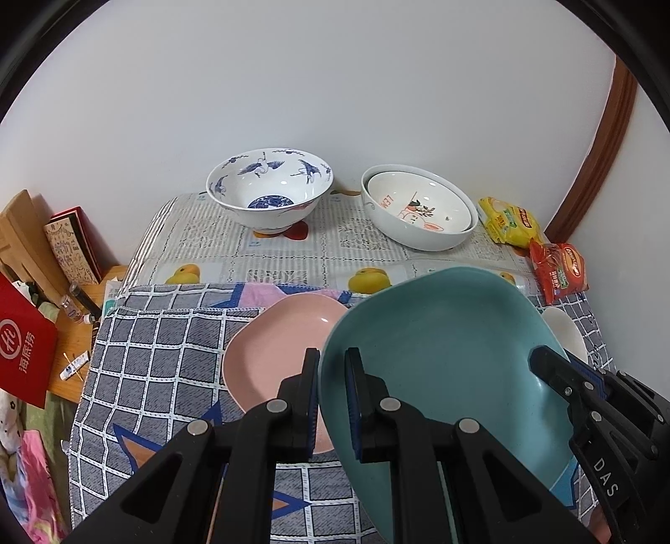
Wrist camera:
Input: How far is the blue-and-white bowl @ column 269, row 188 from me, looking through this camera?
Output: 40.2 cm
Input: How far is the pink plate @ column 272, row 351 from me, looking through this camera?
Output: 25.8 cm
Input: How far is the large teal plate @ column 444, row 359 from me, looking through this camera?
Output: 13.7 cm
